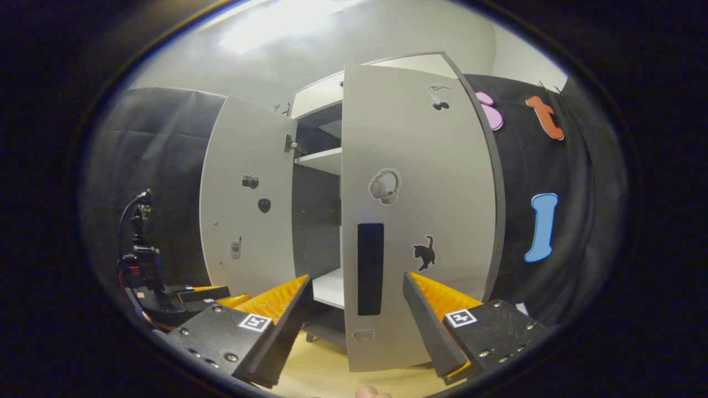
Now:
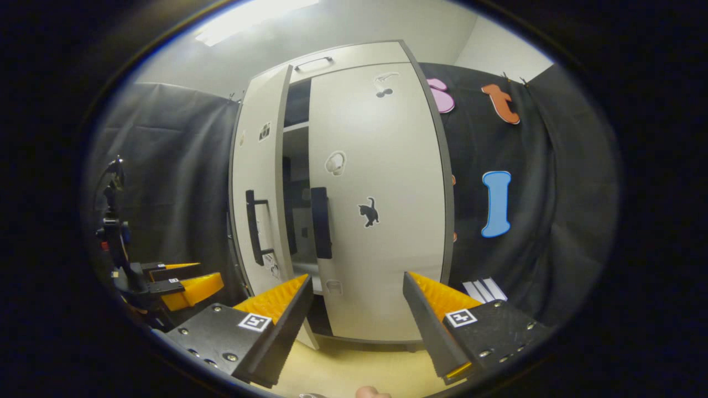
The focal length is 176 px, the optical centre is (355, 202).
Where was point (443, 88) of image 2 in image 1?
[490, 103]
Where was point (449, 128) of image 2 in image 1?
[501, 146]
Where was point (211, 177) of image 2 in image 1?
hidden
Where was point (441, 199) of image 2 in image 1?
[492, 236]
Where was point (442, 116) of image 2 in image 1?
[494, 134]
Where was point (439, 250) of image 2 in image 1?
[483, 284]
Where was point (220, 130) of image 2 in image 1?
hidden
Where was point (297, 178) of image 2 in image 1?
hidden
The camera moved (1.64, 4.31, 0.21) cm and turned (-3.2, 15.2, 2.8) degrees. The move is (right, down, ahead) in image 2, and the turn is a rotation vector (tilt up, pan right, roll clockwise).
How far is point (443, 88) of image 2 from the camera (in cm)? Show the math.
Same point in image 1: (490, 103)
Lens distortion: too large to triangulate
Depth ≈ 54.9 cm
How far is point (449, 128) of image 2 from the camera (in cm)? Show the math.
Same point in image 1: (501, 146)
Lens distortion: too large to triangulate
Depth ≈ 55.8 cm
